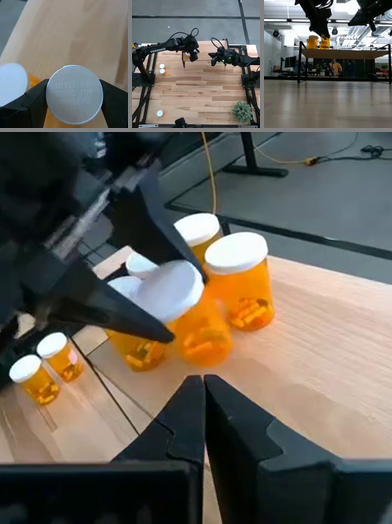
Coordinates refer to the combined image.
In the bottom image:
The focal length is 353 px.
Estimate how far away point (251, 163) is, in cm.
325.1
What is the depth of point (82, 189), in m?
0.182
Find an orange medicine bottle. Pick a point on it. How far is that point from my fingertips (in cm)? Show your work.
Where the fingertips would meet: pixel (207, 387), depth ≈ 10.9 cm
Orange medicine bottle: pixel (202, 334), depth ≈ 25.4 cm
Ahead = object depth - fingertip depth = 25.4 - 10.9 = 14.5 cm
Right of the fingertips ≈ 1.0 cm
Down from the fingertips ≈ -1.4 cm
Straight-line distance = sqrt(ahead^2 + right^2 + down^2) = sqrt(14.5^2 + 1.0^2 + (-1.4)^2) = 14.6 cm
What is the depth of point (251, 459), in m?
0.061
